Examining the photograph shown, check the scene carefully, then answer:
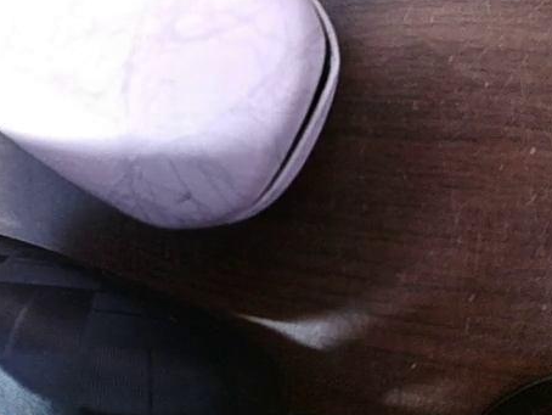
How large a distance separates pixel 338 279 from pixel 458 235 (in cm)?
2.9

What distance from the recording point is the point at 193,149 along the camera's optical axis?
6.9cm

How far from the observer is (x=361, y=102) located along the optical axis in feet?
0.288

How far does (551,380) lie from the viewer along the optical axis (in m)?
0.066

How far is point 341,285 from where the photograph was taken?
9.3cm

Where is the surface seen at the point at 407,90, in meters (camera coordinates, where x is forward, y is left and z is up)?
(0.083, -0.028, 0.025)

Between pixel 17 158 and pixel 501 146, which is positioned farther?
pixel 17 158

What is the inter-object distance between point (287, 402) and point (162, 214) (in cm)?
6.1

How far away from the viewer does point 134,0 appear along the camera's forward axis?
2.71 inches

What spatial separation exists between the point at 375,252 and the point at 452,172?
2.4cm

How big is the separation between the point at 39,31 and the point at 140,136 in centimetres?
4.2

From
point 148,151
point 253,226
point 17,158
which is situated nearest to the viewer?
point 148,151

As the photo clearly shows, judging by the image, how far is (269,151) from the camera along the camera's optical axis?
7.0cm

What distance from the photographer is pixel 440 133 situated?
81 mm

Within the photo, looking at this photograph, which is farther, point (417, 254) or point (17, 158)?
point (17, 158)

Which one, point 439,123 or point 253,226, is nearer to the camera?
point 439,123

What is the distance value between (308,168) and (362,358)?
47 millimetres

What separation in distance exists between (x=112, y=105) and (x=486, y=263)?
0.081 m

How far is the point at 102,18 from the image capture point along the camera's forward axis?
0.071 meters

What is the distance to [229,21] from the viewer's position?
0.065 meters

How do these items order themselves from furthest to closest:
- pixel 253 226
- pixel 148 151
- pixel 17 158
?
pixel 17 158 → pixel 253 226 → pixel 148 151

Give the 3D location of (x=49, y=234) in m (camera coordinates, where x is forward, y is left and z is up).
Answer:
(0.145, 0.089, -0.010)

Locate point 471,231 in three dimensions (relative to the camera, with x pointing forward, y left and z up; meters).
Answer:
(0.079, -0.040, -0.005)
